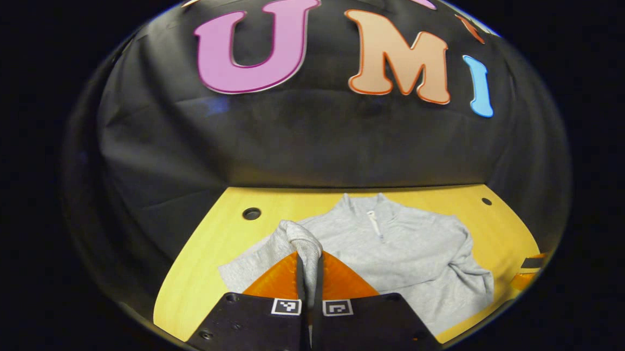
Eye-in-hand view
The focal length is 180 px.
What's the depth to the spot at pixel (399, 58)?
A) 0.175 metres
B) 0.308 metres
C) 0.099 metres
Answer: B) 0.308 metres
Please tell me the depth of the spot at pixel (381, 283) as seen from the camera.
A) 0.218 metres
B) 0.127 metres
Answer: A) 0.218 metres
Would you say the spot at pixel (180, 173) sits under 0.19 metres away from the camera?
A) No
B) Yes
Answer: A) No
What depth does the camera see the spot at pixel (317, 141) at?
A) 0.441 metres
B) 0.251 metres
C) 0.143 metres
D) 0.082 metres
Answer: A) 0.441 metres
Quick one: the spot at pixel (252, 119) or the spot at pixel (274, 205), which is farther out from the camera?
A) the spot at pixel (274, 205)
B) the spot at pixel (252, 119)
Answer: A) the spot at pixel (274, 205)
